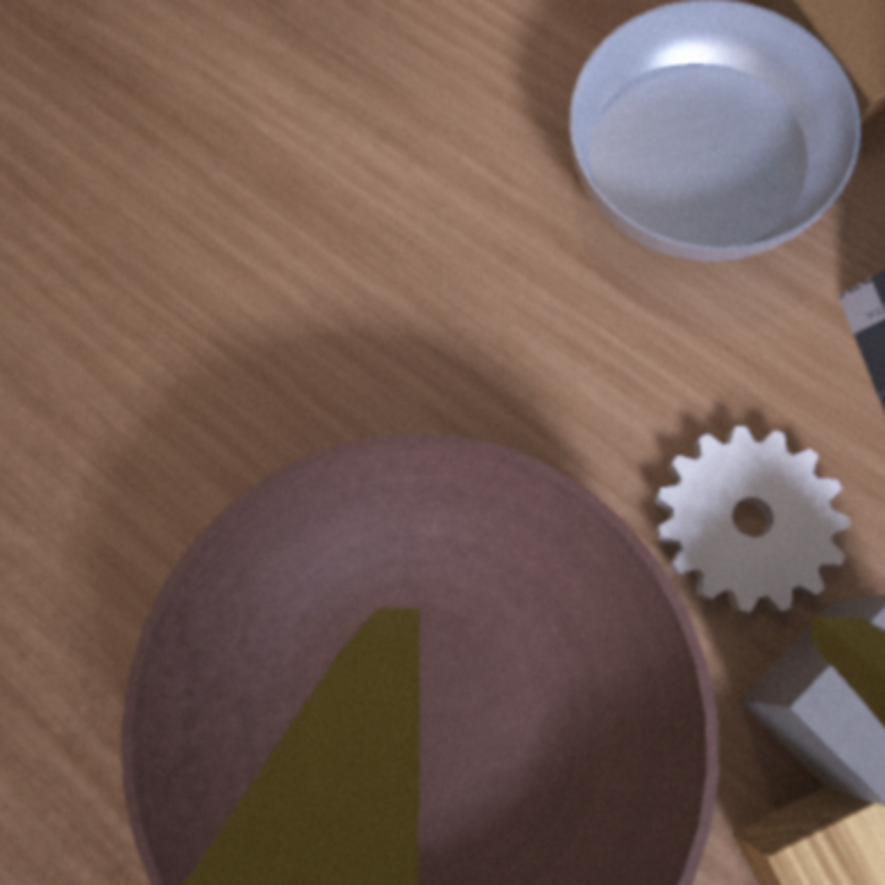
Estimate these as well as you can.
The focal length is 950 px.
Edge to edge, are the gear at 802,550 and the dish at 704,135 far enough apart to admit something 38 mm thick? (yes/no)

yes

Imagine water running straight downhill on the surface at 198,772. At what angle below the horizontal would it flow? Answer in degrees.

47

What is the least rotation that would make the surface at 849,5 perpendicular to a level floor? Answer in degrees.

90

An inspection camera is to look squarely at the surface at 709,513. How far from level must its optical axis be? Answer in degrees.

90

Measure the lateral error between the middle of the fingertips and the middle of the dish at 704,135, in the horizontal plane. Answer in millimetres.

171

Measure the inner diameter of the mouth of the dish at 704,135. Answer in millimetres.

89

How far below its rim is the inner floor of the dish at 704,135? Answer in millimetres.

21

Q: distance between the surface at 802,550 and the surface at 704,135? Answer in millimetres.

144

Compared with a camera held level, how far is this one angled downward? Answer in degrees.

77

